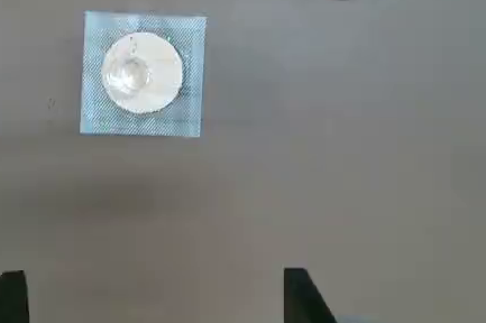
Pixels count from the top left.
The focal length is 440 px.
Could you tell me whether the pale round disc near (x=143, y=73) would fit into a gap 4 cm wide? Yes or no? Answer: No
